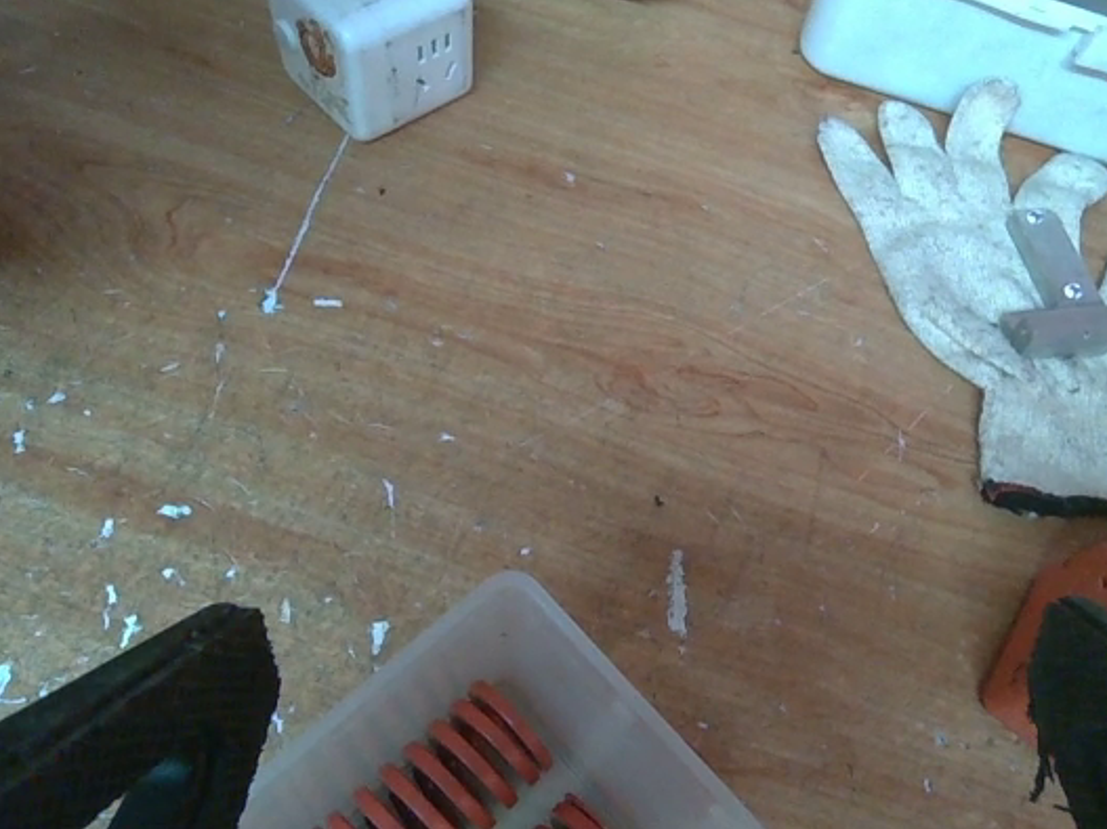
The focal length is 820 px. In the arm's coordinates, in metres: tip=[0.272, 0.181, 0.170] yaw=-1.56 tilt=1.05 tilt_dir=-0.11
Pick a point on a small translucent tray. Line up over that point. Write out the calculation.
Small translucent tray: pixel (532, 622)
Spot straight below the gripper: (554, 778)
Offset right in the picture ~ -0.011 m
Offset up in the picture ~ 0.026 m
Picture right, in the arm's axes = (cos(yaw), sin(yaw)) = (cos(-1.56), sin(-1.56)) = (0.011, -1.000)
Picture up, in the arm's axes = (-sin(yaw), cos(yaw)) = (1.000, 0.011)
Move = offset right * picture right + offset up * picture up = -0.011 * (0.011, -1.000) + 0.026 * (1.000, 0.011) = (0.026, 0.011) m
New position = tip + move = (0.272, 0.181) + (0.026, 0.011) = (0.298, 0.192) m
Length of the move = sqrt(0.026**2 + 0.011**2) = 0.028 m
Already lined up (within 0.02 m)? 0.028 >= 0.02, so no
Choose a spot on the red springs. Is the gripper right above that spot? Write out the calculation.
Red springs: pixel (471, 783)
Spot straight below the gripper: (554, 778)
Offset right in the picture ~ -0.021 m
Offset up in the picture ~ -0.004 m
Picture right, in the arm's axes = (cos(yaw), sin(yaw)) = (cos(-1.56), sin(-1.56)) = (0.011, -1.000)
Picture up, in the arm's axes = (-sin(yaw), cos(yaw)) = (1.000, 0.011)
Move = offset right * picture right + offset up * picture up = -0.021 * (0.011, -1.000) + (-0.004) * (1.000, 0.011) = (-0.004, 0.021) m
New position = tip + move = (0.272, 0.181) + (-0.004, 0.021) = (0.268, 0.202) m
Length of the move = sqrt((-0.004)**2 + 0.021**2) = 0.021 m
Lined up (within 0.02 m)? 0.021 >= 0.02, so no
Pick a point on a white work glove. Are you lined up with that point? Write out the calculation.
White work glove: pixel (1009, 301)
Spot straight below the gripper: (554, 778)
Offset right in the picture ~ 0.178 m
Offset up in the picture ~ 0.181 m
Picture right, in the arm's axes = (cos(yaw), sin(yaw)) = (cos(-1.56), sin(-1.56)) = (0.011, -1.000)
Picture up, in the arm's axes = (-sin(yaw), cos(yaw)) = (1.000, 0.011)
Move = offset right * picture right + offset up * picture up = 0.178 * (0.011, -1.000) + 0.181 * (1.000, 0.011) = (0.183, -0.176) m
New position = tip + move = (0.272, 0.181) + (0.183, -0.176) = (0.455, 0.005) m
Length of the move = sqrt(0.183**2 + (-0.176)**2) = 0.254 m
Lined up (within 0.02 m)? 0.254 >= 0.02, so no
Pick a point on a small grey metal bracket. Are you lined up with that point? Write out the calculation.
Small grey metal bracket: pixel (1057, 292)
Spot straight below the gripper: (554, 778)
Offset right in the picture ~ 0.198 m
Offset up in the picture ~ 0.184 m
Picture right, in the arm's axes = (cos(yaw), sin(yaw)) = (cos(-1.56), sin(-1.56)) = (0.011, -1.000)
Picture up, in the arm's axes = (-sin(yaw), cos(yaw)) = (1.000, 0.011)
Move = offset right * picture right + offset up * picture up = 0.198 * (0.011, -1.000) + 0.184 * (1.000, 0.011) = (0.186, -0.196) m
New position = tip + move = (0.272, 0.181) + (0.186, -0.196) = (0.458, -0.015) m
Length of the move = sqrt(0.186**2 + (-0.196)**2) = 0.270 m
Lined up (within 0.02 m)? 0.270 >= 0.02, so no
